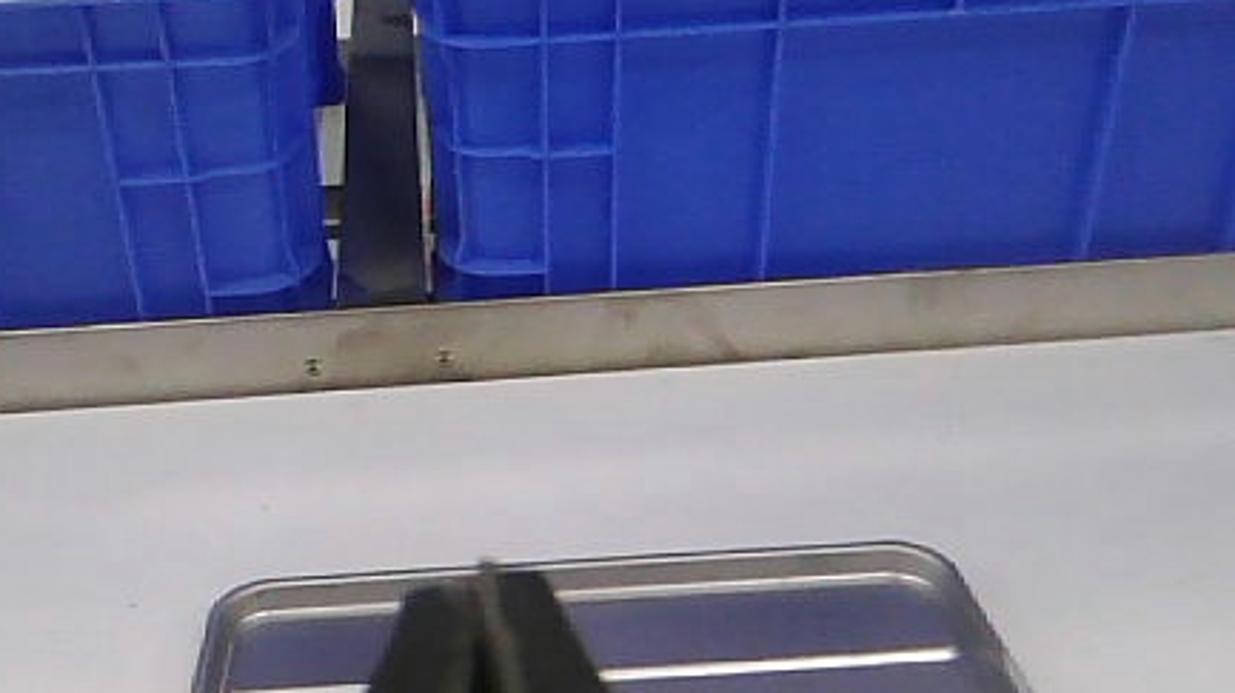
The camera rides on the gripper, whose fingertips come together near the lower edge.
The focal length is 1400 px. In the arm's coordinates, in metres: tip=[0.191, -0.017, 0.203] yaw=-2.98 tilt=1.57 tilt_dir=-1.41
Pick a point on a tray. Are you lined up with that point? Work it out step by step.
Tray: pixel (834, 691)
Spot straight below the gripper: below the image
Error right in the image ≈ 0.097 m
Error up in the image ≈ 0.247 m
Image right, in the arm's axes = (cos(yaw), sin(yaw)) = (cos(-2.98), sin(-2.98)) = (-0.987, -0.161)
Image up, in the arm's axes = (-sin(yaw), cos(yaw)) = (0.161, -0.987)
Move = error right × image right + error up × image up = 0.097 × (-0.987, -0.161) + 0.247 × (0.161, -0.987) = (-0.056, -0.259) m
Goal = tip + move = (0.191, -0.017) + (-0.056, -0.259) = (0.135, -0.276) m
Distance to move = √((-0.056)² + (-0.259)²) = 0.265 m
Lined up (within 0.02 m)? 0.265 ≥ 0.02, so no
